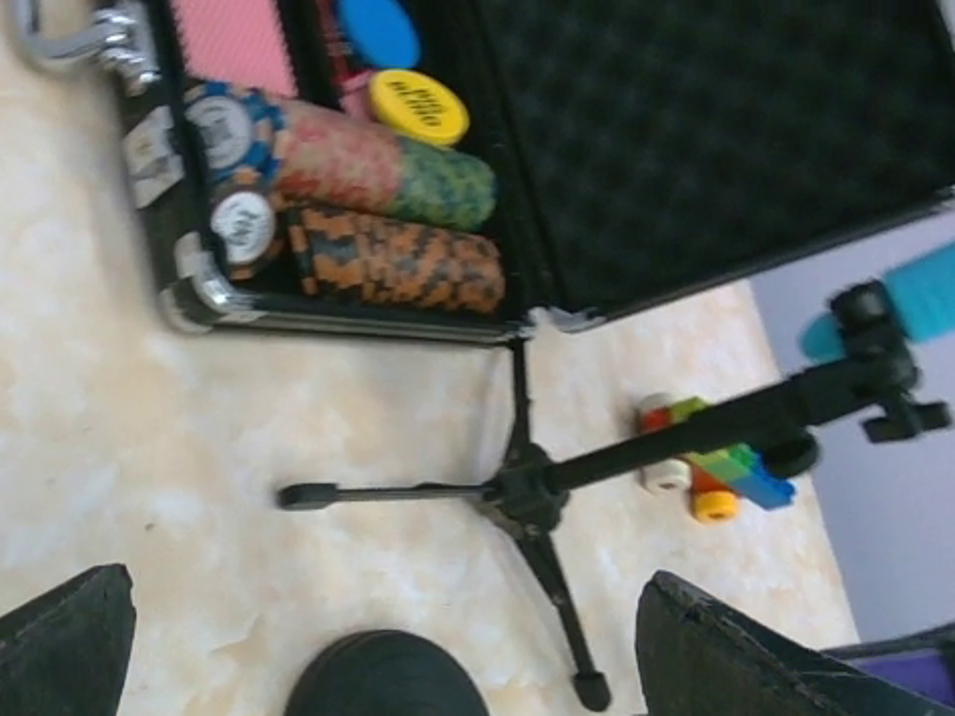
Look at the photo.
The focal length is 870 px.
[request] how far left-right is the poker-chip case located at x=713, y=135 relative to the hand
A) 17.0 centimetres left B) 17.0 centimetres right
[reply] B
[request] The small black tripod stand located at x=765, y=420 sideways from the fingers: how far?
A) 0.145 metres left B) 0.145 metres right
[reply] B
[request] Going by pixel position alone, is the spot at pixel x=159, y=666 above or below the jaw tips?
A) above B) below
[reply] B
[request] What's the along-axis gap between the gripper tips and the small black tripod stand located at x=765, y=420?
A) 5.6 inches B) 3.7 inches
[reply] A
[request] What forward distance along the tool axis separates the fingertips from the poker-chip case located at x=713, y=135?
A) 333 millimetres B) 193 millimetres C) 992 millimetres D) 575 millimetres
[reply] A
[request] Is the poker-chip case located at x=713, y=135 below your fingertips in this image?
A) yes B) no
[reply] B
